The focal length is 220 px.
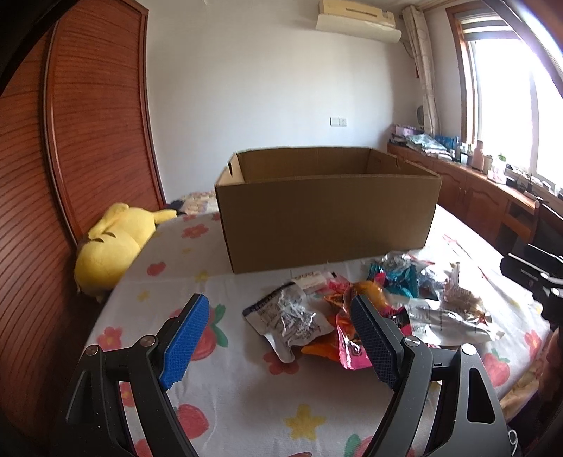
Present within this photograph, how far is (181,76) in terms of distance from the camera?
53.11 inches

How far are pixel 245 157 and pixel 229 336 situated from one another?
30.9cm

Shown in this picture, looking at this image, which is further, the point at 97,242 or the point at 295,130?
the point at 295,130

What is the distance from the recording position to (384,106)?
1.644m

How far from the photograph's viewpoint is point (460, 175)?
3.340 feet

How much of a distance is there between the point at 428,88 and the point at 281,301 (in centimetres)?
214.9

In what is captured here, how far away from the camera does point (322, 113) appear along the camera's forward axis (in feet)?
5.515

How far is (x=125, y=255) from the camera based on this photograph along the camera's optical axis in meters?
0.452

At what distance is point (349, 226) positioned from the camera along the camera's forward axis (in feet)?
0.754

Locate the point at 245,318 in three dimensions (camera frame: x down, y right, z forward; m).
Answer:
(0.081, -0.037, 0.205)

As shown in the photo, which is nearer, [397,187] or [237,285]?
[397,187]

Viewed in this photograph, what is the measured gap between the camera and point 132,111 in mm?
703

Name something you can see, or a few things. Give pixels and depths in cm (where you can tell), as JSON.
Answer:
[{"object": "cardboard box", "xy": [327, 211], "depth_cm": 21.6}, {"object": "crinkled wrapper", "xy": [287, 316], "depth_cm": 18.9}, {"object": "wooden wardrobe", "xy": [88, 123]}]

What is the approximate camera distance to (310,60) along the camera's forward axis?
4.612ft

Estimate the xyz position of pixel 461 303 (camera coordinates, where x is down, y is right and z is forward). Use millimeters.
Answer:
(73, 199, 170)

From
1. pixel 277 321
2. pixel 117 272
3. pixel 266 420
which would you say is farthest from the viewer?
pixel 117 272

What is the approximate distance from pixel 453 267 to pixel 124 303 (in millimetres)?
452

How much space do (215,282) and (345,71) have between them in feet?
6.811
